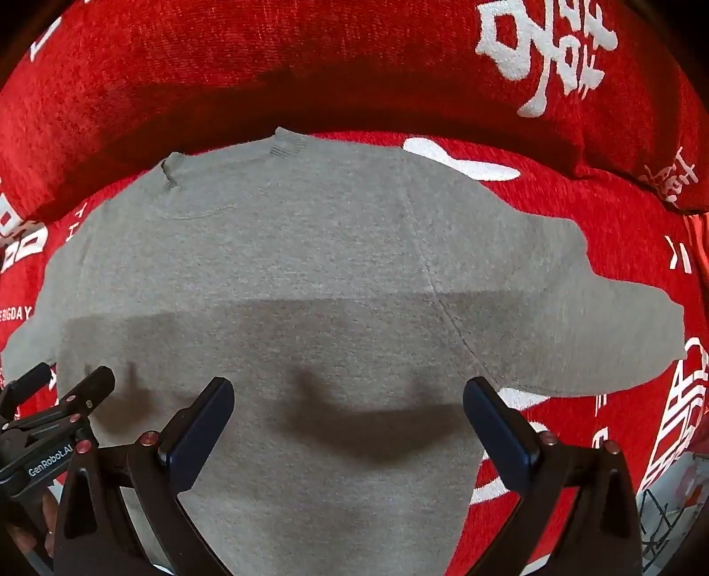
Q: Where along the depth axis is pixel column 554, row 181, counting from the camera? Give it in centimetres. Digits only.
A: 22
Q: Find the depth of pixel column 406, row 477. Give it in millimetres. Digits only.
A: 150
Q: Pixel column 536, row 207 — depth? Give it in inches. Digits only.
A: 8
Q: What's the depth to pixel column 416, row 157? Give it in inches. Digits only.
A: 8
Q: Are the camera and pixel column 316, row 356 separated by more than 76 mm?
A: Yep.
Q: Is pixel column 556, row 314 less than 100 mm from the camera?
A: Nope.
